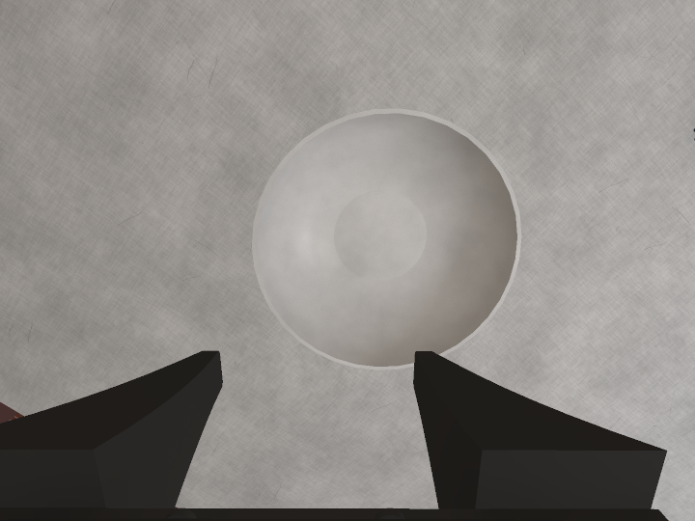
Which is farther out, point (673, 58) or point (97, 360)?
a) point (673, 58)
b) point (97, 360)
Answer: b
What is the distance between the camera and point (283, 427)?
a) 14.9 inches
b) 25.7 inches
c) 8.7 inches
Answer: a
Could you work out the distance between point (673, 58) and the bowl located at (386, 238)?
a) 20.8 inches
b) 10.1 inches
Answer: b
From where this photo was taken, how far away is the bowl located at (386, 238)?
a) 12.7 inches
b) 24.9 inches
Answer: a
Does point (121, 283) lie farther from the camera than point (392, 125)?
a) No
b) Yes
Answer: b
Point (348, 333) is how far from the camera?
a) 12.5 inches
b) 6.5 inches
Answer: a
